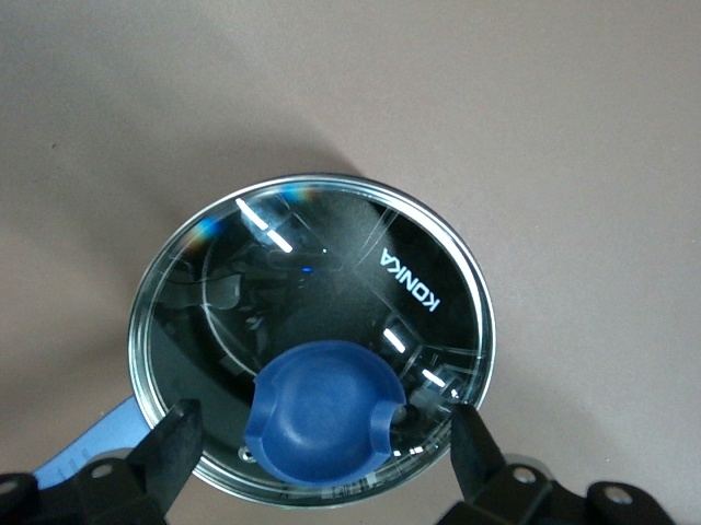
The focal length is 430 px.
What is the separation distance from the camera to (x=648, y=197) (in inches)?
11.29

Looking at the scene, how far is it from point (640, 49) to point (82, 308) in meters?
0.384

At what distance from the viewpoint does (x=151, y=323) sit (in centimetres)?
19.3

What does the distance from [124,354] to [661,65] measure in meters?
0.390

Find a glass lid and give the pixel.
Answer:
[317,295]

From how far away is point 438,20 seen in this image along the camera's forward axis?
0.798 ft

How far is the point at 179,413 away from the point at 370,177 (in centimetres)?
17.7

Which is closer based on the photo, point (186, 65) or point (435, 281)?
point (435, 281)

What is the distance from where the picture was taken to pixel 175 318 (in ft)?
0.700

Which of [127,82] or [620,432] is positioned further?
[620,432]

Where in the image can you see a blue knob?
(323,410)

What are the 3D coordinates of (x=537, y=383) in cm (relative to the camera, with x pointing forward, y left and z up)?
(31.8, -13.8, -8.8)

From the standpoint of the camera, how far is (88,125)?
0.783 ft

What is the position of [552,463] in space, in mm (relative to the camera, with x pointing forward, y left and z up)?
(342, -161, -159)

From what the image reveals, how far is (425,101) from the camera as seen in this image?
0.254 m

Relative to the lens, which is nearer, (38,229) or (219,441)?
(219,441)

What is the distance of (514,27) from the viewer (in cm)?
24.9

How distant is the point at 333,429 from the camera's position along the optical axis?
0.519 ft

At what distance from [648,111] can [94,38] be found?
33.3 centimetres
